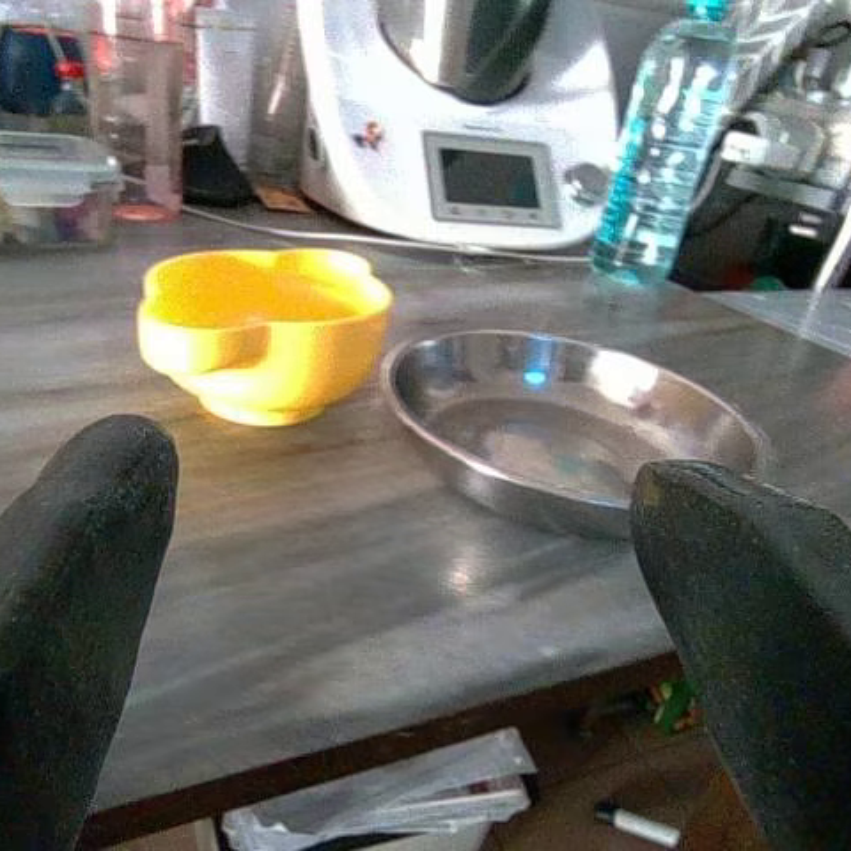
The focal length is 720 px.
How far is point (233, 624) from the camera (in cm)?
21.7
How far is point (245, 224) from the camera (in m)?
0.656
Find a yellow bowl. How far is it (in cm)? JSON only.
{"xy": [272, 335], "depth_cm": 27.7}
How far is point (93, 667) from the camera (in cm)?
7.4
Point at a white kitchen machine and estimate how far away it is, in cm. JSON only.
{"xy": [461, 119], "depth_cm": 63.7}
